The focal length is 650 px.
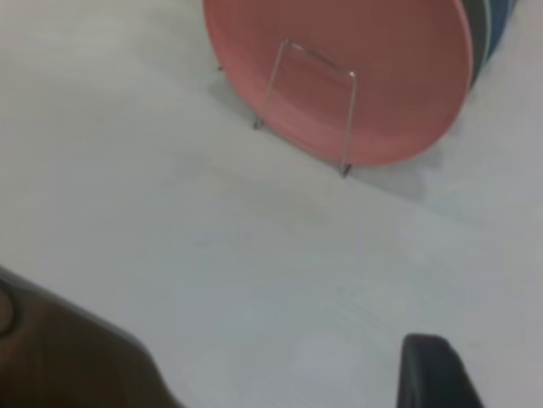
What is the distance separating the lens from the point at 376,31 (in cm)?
44.1

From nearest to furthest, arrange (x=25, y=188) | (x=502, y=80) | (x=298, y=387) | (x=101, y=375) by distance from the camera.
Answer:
(x=298, y=387)
(x=25, y=188)
(x=502, y=80)
(x=101, y=375)

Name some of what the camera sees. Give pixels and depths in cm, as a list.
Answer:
- plate [380, 22]: 43.6 cm

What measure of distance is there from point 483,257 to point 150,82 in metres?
0.304

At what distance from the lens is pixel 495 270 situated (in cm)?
48.6

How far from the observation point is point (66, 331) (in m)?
1.339

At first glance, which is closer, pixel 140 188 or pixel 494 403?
pixel 494 403

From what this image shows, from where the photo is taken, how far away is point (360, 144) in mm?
505

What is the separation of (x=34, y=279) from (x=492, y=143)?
37.6 cm

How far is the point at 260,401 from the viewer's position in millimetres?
422

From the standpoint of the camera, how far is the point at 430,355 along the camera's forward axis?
0.114m

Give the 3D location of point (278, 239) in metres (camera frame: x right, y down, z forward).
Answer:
(0.006, 0.027, 0.485)

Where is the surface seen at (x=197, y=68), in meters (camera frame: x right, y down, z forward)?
(-0.064, -0.118, 0.567)

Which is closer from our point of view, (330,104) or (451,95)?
(451,95)

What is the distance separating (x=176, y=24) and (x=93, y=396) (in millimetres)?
908

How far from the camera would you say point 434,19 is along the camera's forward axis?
0.405 meters

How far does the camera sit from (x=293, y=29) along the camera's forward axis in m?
0.478

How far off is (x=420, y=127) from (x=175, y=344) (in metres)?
0.228
